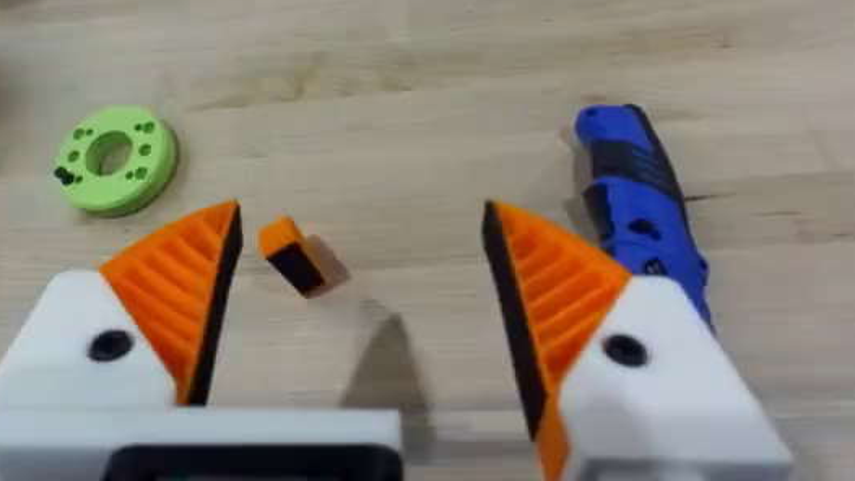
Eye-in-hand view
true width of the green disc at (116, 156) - 0.086 m
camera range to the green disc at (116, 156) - 0.461 m
